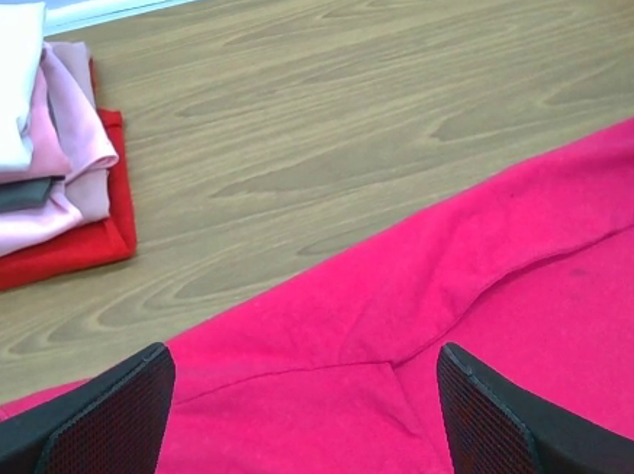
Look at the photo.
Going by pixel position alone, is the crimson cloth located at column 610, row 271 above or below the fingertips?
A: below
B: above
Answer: B
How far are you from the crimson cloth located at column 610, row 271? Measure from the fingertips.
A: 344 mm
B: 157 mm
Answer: A
